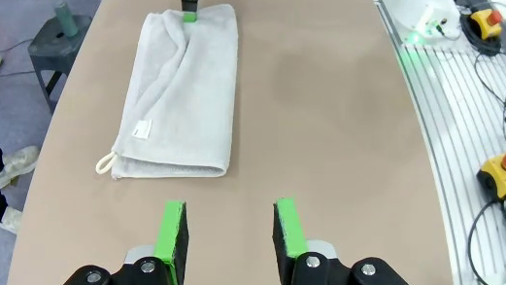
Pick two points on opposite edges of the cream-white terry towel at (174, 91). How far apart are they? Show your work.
Actual span ~ 17.5 cm
Opposite edges: (128, 88), (234, 96)
Apparent span = sqrt((234 - 128)**2 + (96 - 88)**2) = 106 px
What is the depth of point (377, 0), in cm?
92.6
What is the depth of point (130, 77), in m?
0.58
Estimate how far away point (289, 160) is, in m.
0.48
